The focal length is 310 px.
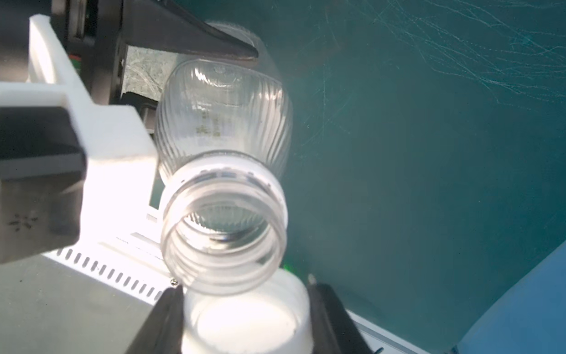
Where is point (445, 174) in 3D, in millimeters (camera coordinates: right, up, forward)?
(178, 6, 377)

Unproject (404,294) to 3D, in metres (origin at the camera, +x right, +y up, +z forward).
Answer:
(0.155, -0.139, 0.457)

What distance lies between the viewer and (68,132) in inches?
3.12

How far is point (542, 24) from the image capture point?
313mm

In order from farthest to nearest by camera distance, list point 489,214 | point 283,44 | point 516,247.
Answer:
1. point 516,247
2. point 489,214
3. point 283,44

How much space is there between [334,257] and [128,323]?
0.292m

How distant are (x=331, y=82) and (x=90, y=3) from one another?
0.228 m

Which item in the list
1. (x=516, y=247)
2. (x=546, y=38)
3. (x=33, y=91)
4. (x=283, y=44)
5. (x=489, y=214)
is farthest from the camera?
(x=516, y=247)

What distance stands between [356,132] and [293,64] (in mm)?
97

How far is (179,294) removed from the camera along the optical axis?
0.295 ft

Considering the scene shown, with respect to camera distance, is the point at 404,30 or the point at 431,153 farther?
the point at 431,153

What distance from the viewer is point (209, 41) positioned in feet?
0.476

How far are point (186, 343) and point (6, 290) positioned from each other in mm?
448

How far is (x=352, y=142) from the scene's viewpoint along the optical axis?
0.341 meters

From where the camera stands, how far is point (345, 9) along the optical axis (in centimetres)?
27.7

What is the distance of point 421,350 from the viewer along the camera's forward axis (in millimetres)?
513

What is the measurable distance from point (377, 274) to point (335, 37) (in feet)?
0.938

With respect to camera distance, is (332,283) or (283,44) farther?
(332,283)

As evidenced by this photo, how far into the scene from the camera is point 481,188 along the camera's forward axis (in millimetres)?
392

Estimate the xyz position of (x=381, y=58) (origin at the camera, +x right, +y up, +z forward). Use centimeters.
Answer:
(9.4, 10.9, 30.3)

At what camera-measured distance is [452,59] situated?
0.315 m

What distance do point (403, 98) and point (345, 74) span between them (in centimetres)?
6.6

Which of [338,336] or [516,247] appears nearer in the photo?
[338,336]
